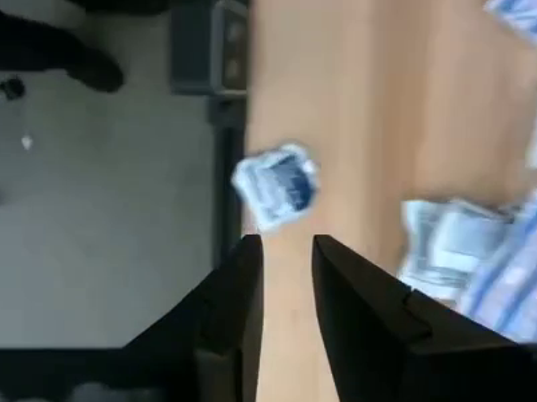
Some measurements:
How broad is the single packet? -> About 1.8 inches
So how far away from us is the single packet in this picture? -> About 10.0 inches
